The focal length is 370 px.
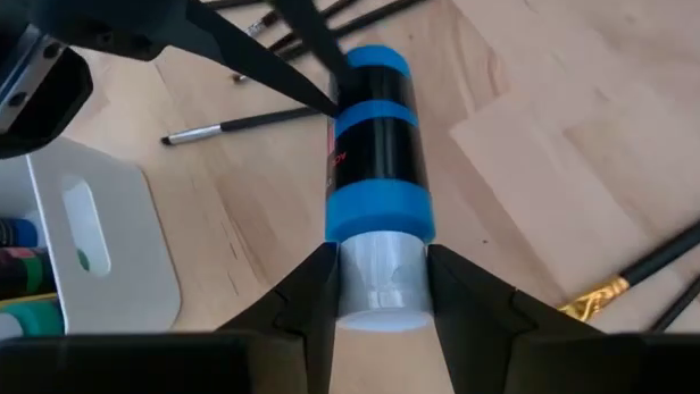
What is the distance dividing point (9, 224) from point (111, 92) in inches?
4.50

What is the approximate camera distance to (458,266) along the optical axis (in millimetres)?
87

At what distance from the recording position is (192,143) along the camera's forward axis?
0.25 m

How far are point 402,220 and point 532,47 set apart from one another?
159 millimetres

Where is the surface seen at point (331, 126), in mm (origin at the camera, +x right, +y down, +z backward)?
(-6, -24, -127)

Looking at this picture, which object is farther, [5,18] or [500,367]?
[5,18]

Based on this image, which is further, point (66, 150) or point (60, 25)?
point (66, 150)

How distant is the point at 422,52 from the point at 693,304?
18.4 cm

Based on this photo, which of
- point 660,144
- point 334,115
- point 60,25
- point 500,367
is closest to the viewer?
point 500,367

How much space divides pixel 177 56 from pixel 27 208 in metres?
0.15

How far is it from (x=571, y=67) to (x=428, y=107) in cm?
7.6

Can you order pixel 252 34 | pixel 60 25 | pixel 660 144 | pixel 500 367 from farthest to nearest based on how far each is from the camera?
pixel 252 34
pixel 660 144
pixel 60 25
pixel 500 367

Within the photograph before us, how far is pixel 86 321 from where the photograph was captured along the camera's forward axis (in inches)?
6.57

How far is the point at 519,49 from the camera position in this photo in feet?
0.66

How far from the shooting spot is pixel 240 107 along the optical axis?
0.24m

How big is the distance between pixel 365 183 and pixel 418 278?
1.18 inches

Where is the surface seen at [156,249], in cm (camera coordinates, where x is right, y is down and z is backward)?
(-12.3, 3.3, -23.3)

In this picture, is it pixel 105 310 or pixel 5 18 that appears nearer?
pixel 5 18

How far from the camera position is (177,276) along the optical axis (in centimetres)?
24.0

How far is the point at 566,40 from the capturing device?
197mm

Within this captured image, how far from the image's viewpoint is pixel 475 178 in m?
0.20

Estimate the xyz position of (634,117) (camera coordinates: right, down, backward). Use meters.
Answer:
(0.143, -0.040, -0.183)

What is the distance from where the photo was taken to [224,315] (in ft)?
0.75
